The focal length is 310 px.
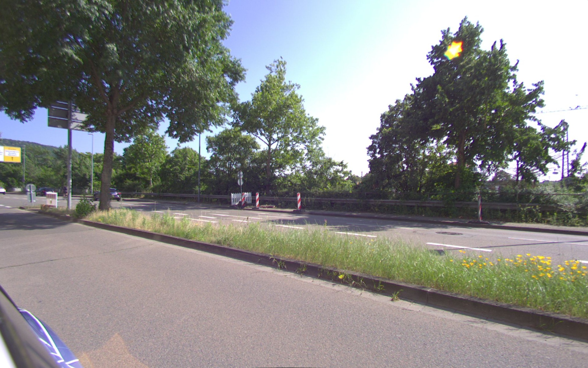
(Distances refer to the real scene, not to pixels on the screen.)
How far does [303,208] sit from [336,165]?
4385mm

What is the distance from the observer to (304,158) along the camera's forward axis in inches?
1145

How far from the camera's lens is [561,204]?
1310 cm

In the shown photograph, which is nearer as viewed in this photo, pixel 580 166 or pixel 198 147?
pixel 580 166

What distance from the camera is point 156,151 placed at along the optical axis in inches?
1685

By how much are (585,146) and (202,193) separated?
33618 mm

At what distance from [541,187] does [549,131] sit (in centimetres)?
270

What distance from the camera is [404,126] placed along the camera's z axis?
1760cm

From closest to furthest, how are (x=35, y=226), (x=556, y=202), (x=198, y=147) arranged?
1. (x=35, y=226)
2. (x=556, y=202)
3. (x=198, y=147)

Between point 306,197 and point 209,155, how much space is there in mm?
15639

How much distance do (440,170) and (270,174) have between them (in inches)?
563

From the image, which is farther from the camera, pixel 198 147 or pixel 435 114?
pixel 198 147

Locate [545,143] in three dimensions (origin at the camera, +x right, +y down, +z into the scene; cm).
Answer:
(1267, -189, 1511)

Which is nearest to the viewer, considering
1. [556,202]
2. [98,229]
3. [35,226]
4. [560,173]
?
[98,229]

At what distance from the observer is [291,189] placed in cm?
2669

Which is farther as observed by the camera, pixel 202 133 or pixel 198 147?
pixel 198 147

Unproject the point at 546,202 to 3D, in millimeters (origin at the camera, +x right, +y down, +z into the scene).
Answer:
(11452, 847, 13629)

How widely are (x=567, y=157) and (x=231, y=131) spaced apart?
2651 cm

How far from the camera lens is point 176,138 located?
1762 cm

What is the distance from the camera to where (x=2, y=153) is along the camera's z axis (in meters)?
46.4

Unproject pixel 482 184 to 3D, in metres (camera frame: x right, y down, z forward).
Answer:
(11.96, 0.11, 18.93)

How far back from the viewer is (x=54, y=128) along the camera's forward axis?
1798 cm

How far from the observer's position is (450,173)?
18526mm
